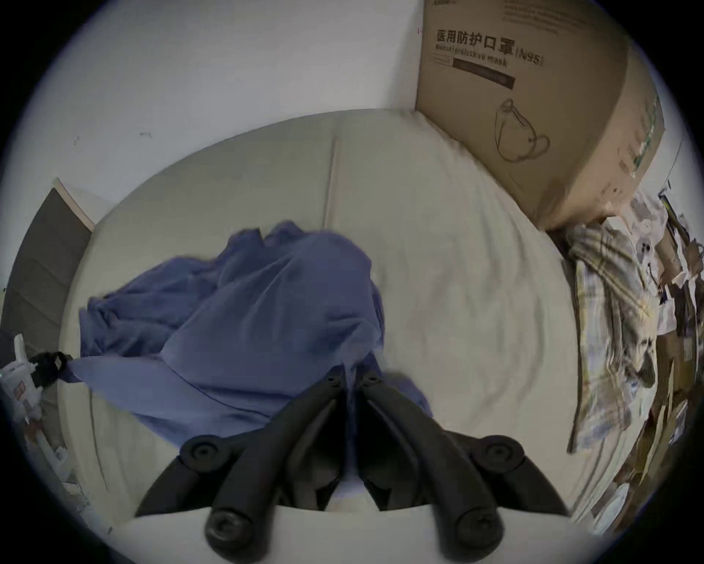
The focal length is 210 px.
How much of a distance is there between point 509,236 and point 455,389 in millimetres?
236

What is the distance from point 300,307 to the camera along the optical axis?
0.638 feet

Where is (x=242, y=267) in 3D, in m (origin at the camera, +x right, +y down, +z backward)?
(-0.129, -0.018, -0.223)

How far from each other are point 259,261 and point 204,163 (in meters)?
0.438

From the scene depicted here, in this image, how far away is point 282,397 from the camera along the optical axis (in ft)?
0.524

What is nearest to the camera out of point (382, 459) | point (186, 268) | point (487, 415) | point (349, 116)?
point (382, 459)

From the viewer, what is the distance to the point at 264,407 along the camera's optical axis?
156 mm

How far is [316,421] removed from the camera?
0.065 metres

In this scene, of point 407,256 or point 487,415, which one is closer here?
point 487,415

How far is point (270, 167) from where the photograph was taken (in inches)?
13.51

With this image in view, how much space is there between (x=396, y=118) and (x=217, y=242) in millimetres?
559

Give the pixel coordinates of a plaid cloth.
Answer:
(609, 324)

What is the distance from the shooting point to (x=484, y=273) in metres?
0.222

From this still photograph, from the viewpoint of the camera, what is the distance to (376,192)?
0.290 meters

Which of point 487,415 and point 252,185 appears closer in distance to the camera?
point 487,415

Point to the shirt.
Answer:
(248, 324)

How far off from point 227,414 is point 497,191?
51.3 centimetres

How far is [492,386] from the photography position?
6.38 inches

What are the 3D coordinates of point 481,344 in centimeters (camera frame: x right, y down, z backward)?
(13.5, 6.4, -18.4)
